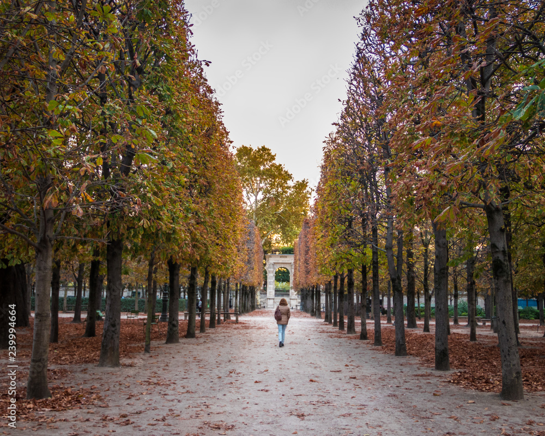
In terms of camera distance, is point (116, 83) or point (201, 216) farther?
point (201, 216)

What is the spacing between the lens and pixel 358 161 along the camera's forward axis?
706 inches

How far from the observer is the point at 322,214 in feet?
79.9

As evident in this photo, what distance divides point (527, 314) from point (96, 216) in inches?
2292

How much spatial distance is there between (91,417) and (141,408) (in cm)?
87

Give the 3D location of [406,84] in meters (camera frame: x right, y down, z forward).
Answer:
(2.58, -2.58, 8.81)

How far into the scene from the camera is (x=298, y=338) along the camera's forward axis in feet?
72.5

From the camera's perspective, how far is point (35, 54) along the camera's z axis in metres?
6.57

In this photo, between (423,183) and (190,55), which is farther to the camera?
(190,55)

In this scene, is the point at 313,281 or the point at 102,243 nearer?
the point at 102,243

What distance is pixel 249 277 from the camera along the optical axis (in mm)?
45469

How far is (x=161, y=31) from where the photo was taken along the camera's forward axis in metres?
12.7

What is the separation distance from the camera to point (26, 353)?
13.8 meters

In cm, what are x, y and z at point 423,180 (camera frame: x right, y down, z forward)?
(236, -59, 712)

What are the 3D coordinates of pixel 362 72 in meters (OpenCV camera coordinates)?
(3.61, -5.87, 18.39)

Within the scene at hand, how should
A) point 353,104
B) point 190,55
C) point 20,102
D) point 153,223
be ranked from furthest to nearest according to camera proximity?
point 353,104 > point 190,55 > point 153,223 > point 20,102

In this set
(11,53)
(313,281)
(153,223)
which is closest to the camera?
(11,53)

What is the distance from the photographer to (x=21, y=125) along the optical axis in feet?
29.4

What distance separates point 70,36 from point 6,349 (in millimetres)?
10748

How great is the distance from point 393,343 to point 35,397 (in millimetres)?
15758

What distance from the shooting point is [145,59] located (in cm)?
1249

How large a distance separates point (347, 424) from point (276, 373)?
4.93 metres

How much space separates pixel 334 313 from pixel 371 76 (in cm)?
2031
